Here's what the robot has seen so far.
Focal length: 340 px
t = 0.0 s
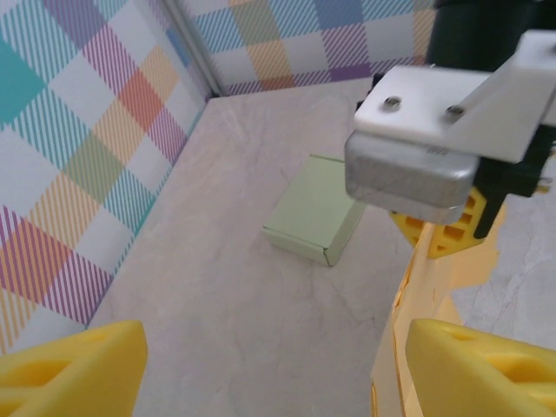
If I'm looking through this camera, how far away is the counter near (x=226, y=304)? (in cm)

47.2

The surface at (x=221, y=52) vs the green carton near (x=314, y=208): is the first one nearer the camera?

No

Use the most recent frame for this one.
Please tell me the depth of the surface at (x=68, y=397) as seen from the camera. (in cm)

6.1

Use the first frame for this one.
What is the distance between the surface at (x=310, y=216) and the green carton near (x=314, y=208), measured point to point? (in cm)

1.3

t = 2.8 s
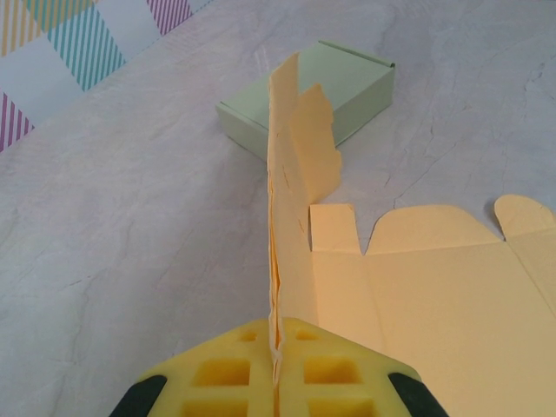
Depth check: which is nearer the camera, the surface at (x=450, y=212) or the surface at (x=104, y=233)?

surface at (x=450, y=212)

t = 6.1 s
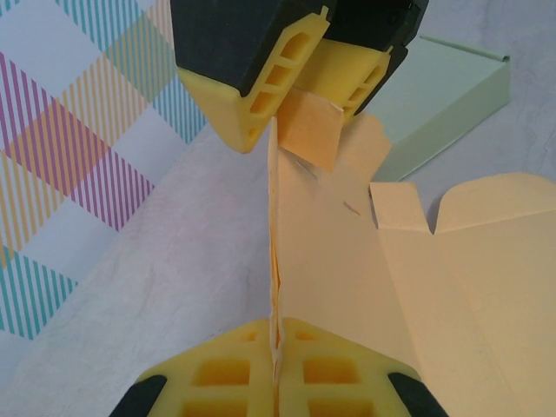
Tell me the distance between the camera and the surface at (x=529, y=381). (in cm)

17.6

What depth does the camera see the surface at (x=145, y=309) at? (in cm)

36.5

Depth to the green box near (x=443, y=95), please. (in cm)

28.1

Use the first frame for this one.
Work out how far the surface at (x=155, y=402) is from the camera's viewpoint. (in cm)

42.1

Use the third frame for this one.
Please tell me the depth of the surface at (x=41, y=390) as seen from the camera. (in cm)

36.9

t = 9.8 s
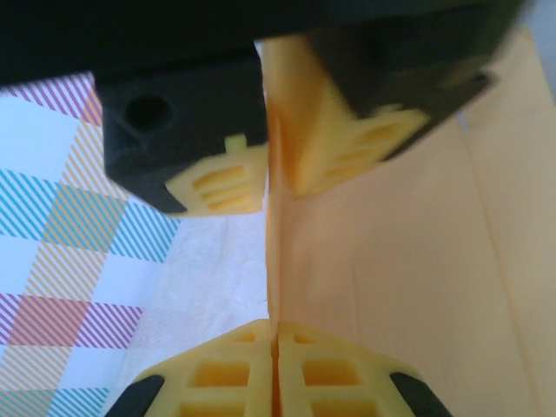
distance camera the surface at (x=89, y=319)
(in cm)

53.0

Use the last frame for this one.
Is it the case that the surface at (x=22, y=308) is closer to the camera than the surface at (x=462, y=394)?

No

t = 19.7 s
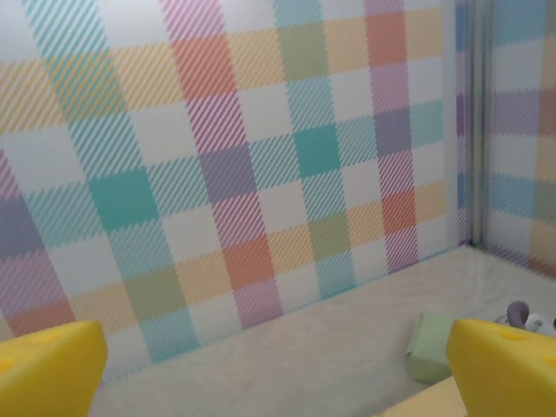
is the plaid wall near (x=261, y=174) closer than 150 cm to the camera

Yes

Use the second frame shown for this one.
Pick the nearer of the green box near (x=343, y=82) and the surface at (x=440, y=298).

surface at (x=440, y=298)

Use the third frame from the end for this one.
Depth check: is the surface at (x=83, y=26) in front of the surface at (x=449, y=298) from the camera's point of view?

No

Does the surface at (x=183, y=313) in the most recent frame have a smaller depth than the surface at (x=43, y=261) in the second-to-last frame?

No

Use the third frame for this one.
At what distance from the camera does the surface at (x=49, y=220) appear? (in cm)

43.6

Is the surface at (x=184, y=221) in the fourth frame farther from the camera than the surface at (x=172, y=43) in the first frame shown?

No

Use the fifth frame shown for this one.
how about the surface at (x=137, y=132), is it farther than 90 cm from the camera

No

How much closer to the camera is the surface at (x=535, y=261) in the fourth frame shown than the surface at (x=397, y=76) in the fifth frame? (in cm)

53.2

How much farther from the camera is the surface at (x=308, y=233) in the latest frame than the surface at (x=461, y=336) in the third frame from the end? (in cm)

48.2

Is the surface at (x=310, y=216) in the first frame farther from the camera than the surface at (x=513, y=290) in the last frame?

No

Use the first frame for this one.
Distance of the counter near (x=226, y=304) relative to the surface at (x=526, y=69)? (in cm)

44.0

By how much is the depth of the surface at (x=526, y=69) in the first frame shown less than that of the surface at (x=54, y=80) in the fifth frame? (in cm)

39.0

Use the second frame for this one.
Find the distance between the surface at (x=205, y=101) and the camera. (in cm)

42.2

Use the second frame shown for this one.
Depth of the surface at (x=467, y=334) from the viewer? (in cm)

20.5

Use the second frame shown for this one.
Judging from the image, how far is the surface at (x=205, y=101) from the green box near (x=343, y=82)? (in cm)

17.9

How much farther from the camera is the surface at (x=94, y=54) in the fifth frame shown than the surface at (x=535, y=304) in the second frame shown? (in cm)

27.3

